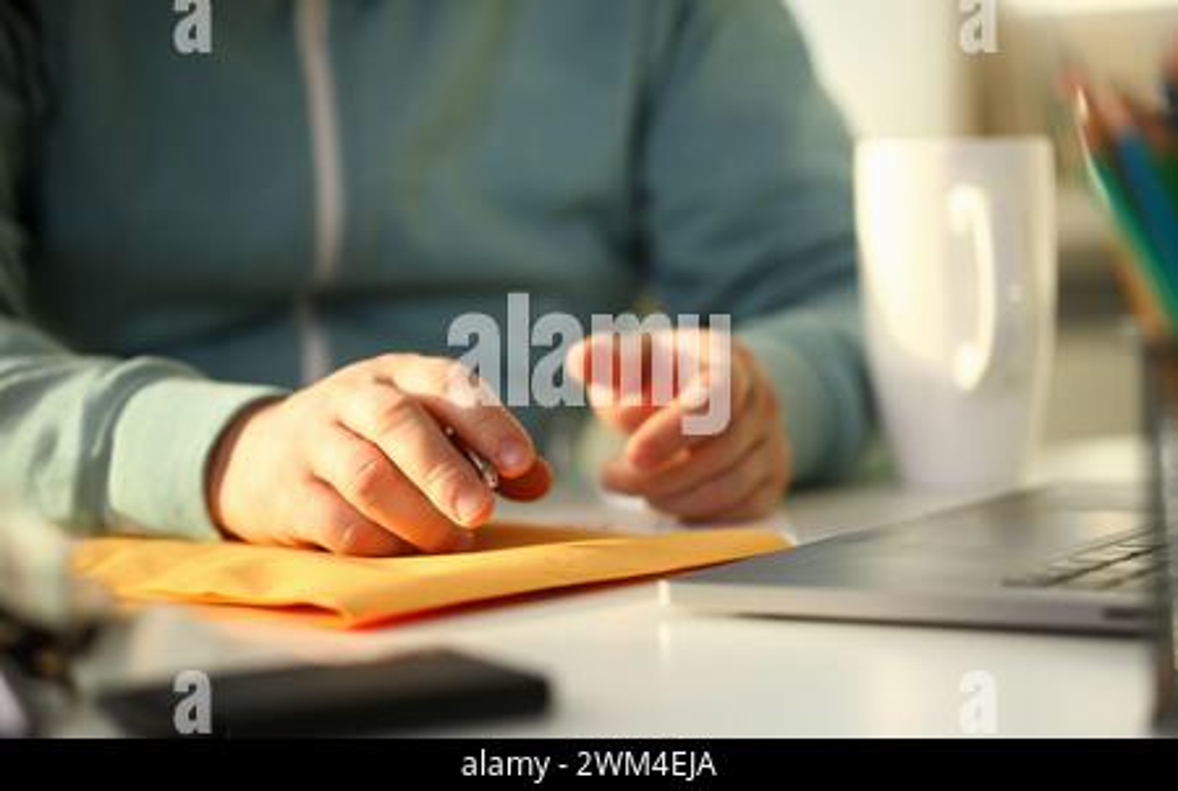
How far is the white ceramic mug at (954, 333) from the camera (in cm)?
126.8
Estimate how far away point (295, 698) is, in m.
0.79
